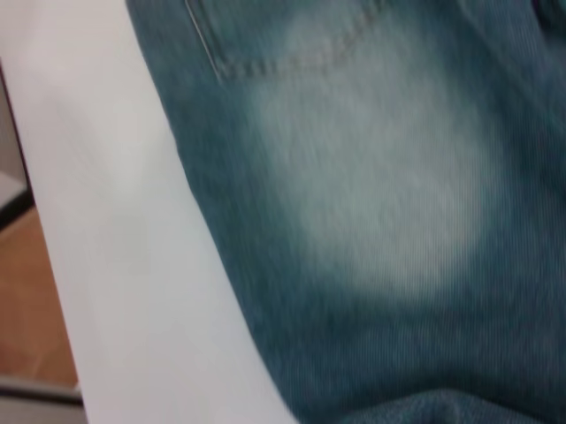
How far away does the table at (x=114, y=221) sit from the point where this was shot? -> about 11.0 inches
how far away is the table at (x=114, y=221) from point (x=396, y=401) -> about 6.6 inches
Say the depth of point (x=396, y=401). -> about 7.7 inches
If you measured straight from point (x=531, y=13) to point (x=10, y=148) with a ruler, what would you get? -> about 52.8 inches
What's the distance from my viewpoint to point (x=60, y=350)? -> about 44.8 inches
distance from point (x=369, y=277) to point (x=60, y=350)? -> about 42.7 inches
